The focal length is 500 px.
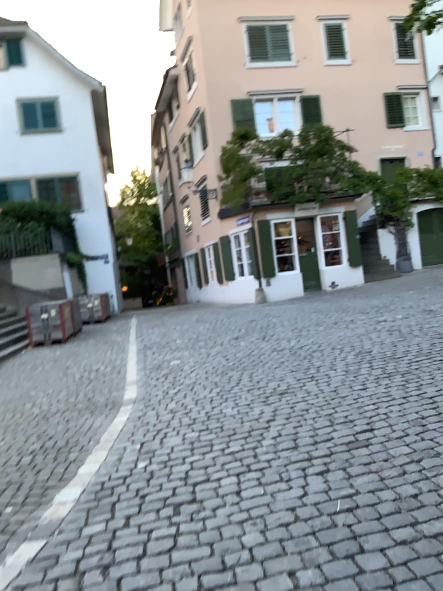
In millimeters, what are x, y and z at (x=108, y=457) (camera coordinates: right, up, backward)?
(-866, -1298, -3838)

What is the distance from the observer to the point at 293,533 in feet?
8.00

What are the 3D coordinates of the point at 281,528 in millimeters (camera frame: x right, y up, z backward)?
(307, -1203, -2494)

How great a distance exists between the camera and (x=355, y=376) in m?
4.95

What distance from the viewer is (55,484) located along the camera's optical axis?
3465 mm

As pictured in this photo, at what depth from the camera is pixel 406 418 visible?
3.74 m

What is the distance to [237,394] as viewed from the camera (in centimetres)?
495

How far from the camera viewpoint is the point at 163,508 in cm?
289

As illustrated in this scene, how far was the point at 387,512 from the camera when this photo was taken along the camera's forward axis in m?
2.53

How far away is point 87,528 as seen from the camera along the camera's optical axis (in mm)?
2771

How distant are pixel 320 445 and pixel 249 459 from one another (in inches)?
20.2

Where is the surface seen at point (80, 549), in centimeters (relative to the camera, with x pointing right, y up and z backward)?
(-72, -134, -255)

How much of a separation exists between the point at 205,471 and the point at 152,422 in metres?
1.28

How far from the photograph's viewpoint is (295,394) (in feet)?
15.4
